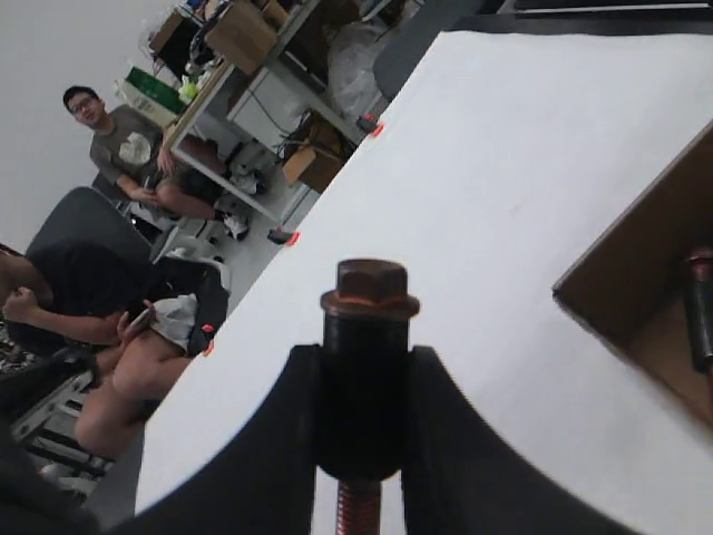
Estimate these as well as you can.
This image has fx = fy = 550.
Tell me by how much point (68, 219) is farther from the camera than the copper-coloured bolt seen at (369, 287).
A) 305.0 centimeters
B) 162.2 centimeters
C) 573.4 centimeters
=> B) 162.2 centimeters
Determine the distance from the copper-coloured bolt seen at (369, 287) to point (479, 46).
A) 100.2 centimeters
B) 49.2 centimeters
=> B) 49.2 centimeters
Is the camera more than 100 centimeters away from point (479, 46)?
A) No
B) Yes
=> A) No
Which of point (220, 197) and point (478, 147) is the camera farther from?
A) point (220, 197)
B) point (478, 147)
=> A) point (220, 197)
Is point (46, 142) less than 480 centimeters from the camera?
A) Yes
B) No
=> A) Yes
